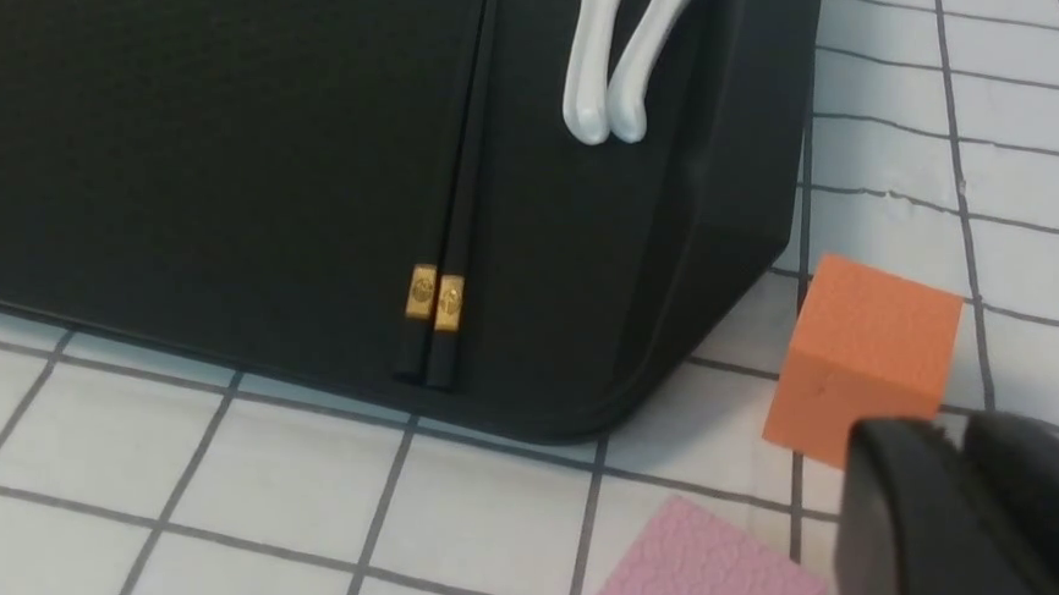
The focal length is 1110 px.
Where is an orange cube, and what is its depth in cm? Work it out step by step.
Pixel: (862, 347)
Edges: (834, 467), (897, 274)
Apparent size = √((897 − 834)² + (467 − 274)²) = 203 px
Physical size ≈ 4.9 cm
Distance = focal length × physical size ÷ apparent size = 1110 × 4.9 ÷ 203 = 26.8 cm
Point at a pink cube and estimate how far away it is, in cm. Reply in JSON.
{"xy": [703, 587], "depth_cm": 21.1}
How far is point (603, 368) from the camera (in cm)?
29.0
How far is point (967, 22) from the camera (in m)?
0.416
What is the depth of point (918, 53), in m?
0.401
